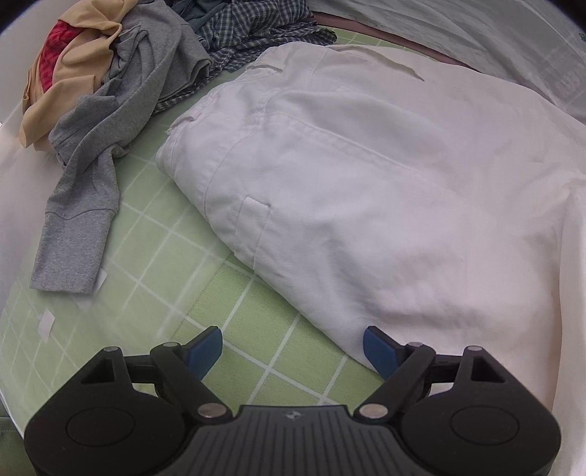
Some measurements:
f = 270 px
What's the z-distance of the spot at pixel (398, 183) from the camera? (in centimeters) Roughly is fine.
~15 centimeters.

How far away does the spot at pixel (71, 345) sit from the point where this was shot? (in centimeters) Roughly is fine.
~17 centimeters.

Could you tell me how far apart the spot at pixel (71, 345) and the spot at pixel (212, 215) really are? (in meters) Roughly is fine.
~0.17 meters.

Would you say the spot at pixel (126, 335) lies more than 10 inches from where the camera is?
No.

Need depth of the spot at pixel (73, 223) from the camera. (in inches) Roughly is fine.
~8 inches.

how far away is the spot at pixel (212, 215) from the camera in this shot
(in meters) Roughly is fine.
~0.16 meters.

